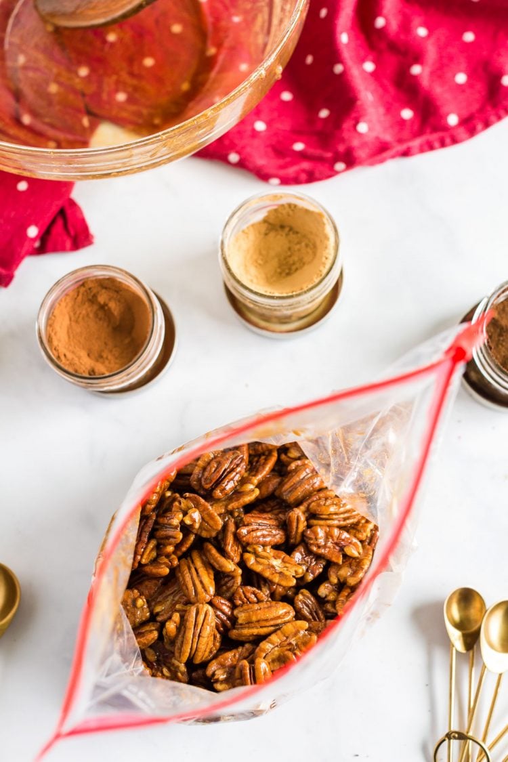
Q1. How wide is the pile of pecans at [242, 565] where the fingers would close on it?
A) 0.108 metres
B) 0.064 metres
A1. A)

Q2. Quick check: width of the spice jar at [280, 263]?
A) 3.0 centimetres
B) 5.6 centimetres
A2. B)

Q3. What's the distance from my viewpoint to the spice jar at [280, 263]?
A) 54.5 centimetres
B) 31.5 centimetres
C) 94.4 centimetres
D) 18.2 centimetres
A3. A)

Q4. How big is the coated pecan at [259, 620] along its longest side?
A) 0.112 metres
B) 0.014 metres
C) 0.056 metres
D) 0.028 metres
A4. D)

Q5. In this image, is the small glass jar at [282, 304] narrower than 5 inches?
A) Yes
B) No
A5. A)

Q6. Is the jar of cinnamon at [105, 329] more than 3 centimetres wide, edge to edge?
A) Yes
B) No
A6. A)

